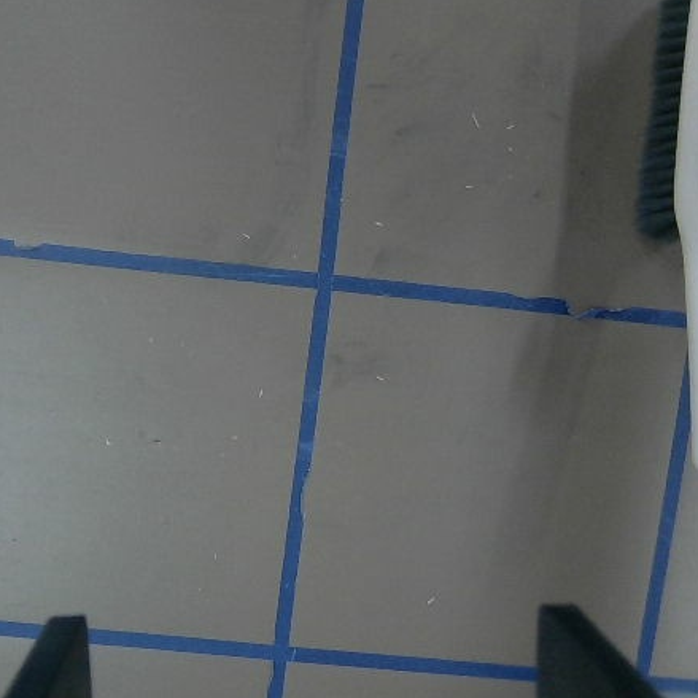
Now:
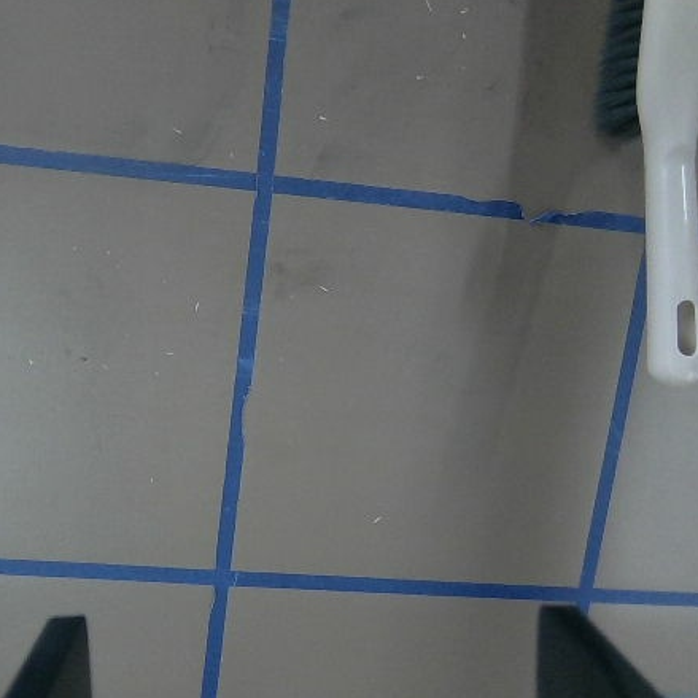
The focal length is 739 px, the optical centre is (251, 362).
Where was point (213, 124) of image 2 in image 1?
[279, 230]
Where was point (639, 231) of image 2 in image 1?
[682, 327]
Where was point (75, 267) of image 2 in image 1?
[151, 357]
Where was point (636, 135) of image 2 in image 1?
[676, 240]
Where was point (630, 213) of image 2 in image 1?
[673, 309]
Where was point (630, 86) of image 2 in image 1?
[668, 194]
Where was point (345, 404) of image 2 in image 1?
[400, 488]
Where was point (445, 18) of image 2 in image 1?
[492, 133]
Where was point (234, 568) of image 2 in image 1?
[292, 644]
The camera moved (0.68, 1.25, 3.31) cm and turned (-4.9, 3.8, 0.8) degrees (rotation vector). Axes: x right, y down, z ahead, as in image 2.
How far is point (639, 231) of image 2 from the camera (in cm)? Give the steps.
Same point in image 1: (682, 327)
Lens distortion: small
With the camera's turn undone = (682, 327) rotated by (4.9, -3.8, -0.8) degrees = (621, 260)
Shift in y = 260 - 231 = 29 px
Pixels from centre = 260 - 362 = -102 px
Depth = (focal length * move down - pixels from centre * move ahead) / shift = (739 * 1.25 - (-102) * 3.31) / 29 = (923.75 - (-337.62)) / 29 = 1261.37 / 29 = 43.5 cm
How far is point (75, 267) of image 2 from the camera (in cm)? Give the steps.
Same point in image 1: (151, 357)
Lens distortion: small
With the camera's turn undone = (151, 357) rotated by (4.9, -3.8, -0.8) degrees = (99, 295)
Shift in y = 295 - 267 = 28 px
Pixels from centre = 295 - 362 = -67 px
Depth = (focal length * move down - pixels from centre * move ahead) / shift = (739 * 1.25 - (-67) * 3.31) / 28 = (923.75 - (-221.77)) / 28 = 1145.52 / 28 = 40.9 cm
